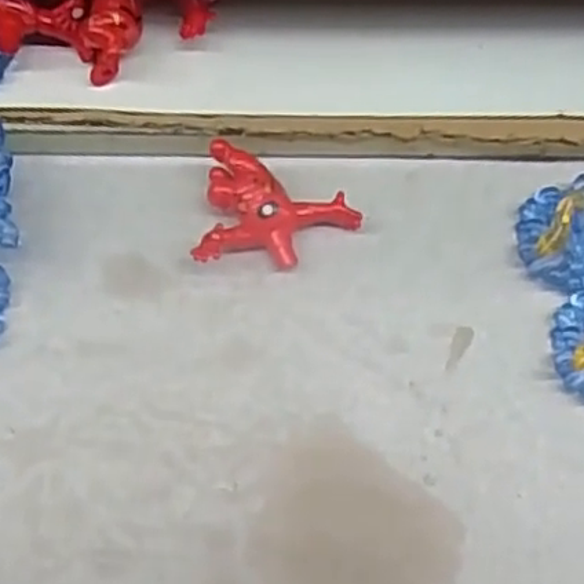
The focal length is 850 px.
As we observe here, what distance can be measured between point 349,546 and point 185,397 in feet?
0.20

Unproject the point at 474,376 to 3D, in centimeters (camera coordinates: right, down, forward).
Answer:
(5.2, 2.4, 24.6)

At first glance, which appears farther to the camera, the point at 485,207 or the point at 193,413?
the point at 485,207

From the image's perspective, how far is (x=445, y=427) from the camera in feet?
0.79

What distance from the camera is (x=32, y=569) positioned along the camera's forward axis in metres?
0.22

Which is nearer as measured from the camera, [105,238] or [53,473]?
[53,473]

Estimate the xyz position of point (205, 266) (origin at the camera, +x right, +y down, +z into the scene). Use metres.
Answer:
(-0.026, -0.008, 0.258)

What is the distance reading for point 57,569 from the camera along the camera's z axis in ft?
0.72

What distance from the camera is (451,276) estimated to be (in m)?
0.26

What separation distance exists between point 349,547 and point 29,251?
127 millimetres

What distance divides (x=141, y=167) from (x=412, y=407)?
0.372 ft

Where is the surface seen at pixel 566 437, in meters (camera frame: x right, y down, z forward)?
(0.077, 0.041, 0.240)

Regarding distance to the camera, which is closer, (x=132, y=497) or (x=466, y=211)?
(x=132, y=497)

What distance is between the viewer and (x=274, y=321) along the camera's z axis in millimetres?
251

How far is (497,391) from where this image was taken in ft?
0.80

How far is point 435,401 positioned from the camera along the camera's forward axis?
0.796 ft

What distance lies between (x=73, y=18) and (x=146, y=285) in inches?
3.23

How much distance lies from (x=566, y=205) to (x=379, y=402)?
82mm

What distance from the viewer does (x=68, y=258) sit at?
10.10 inches

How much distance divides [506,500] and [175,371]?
98mm

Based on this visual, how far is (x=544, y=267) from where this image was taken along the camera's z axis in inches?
10.05
